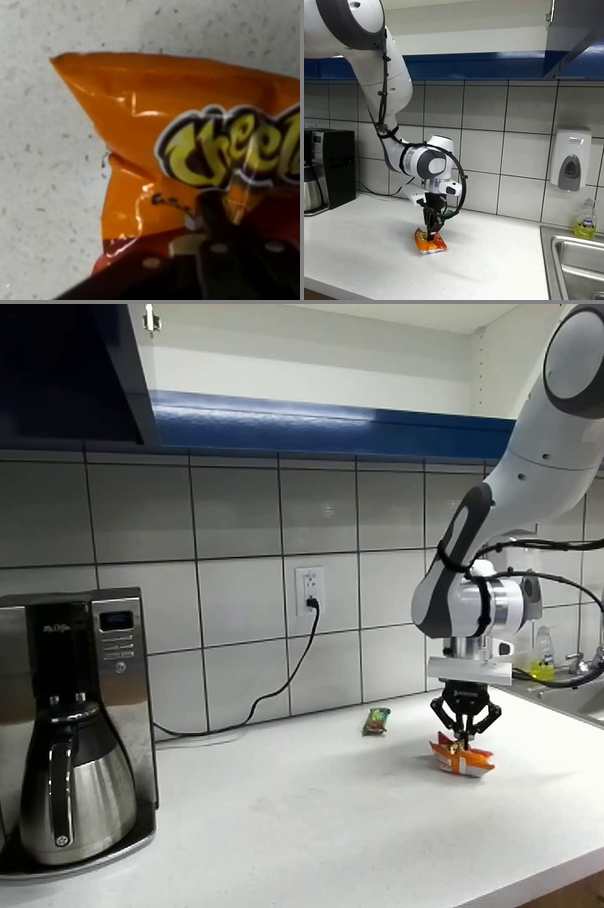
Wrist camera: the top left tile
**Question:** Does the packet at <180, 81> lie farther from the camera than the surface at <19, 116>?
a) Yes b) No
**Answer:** b

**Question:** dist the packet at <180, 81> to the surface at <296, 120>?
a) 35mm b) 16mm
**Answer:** a

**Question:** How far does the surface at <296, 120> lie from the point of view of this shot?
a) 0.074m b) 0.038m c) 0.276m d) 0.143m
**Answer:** d

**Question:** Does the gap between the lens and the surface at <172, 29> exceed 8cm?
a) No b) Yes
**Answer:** b

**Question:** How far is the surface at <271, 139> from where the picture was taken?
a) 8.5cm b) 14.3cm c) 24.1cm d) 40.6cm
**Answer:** b

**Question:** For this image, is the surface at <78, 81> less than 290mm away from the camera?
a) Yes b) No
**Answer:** a

